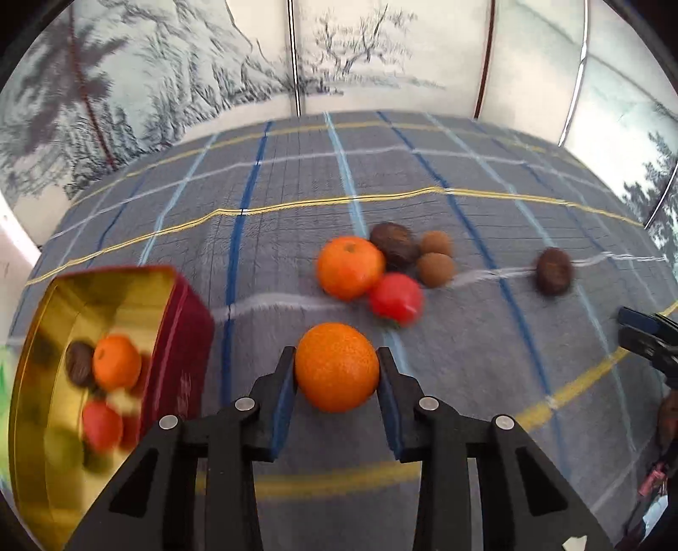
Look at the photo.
Input: Compared with panning right, does panning the camera left carry more or less chance of the grey checked cloth near (487, 339) blocking the middle of the view?
Output: Less
Input: The grey checked cloth near (487, 339) would fall on which page of a book spread, right or left, if the image is printed as-is?
Output: Right
